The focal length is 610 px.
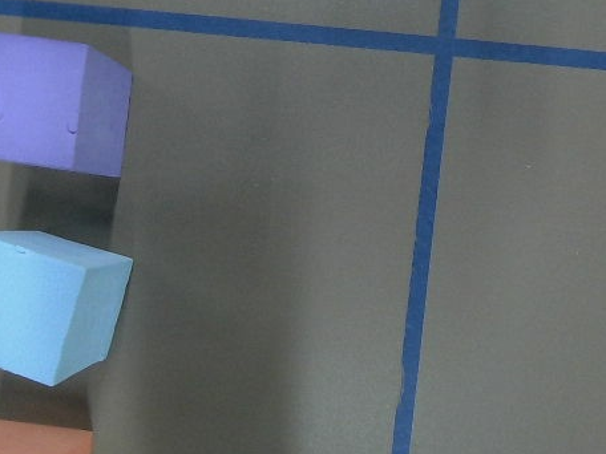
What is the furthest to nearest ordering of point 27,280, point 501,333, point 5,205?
point 5,205 > point 501,333 > point 27,280

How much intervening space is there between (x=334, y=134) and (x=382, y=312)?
0.347ft

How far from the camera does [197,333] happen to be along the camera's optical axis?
1.179 feet

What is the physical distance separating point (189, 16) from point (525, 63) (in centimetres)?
19.4

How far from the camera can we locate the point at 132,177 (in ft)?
1.185

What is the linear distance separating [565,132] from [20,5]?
32.2 centimetres

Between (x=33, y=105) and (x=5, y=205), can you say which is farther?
(x=5, y=205)

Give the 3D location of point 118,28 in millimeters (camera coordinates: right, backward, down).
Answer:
(-106, -360, -115)

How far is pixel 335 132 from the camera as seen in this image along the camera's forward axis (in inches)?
13.82

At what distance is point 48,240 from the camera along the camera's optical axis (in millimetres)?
338

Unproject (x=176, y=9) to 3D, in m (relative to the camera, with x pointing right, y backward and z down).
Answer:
(-0.073, -0.357, -0.125)

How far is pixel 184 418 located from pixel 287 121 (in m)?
0.183

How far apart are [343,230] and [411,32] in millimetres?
119

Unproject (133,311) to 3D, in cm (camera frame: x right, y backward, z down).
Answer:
(-9.8, -36.2, 4.9)

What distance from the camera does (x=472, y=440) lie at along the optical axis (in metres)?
0.347

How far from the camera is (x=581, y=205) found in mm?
340

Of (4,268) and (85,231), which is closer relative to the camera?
(4,268)

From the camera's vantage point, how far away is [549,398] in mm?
343

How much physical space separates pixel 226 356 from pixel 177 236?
0.075 meters

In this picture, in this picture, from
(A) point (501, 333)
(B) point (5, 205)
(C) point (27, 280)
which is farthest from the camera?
(B) point (5, 205)

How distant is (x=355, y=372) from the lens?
1.155 ft

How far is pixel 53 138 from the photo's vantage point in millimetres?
301

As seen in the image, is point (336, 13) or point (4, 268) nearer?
point (4, 268)
